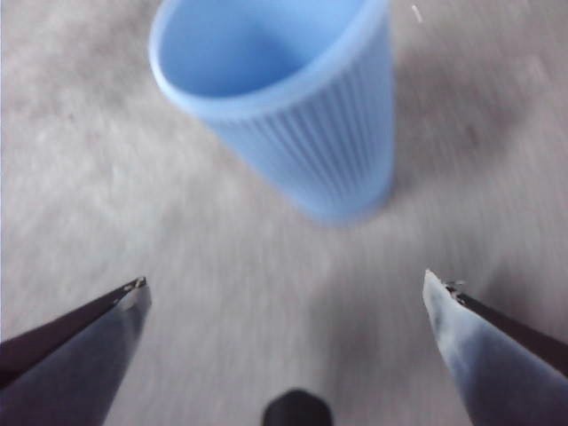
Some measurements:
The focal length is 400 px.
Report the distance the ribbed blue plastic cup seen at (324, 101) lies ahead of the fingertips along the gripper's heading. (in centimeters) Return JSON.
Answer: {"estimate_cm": 0.8}
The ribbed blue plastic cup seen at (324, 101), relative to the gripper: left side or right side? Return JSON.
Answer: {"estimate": "right"}
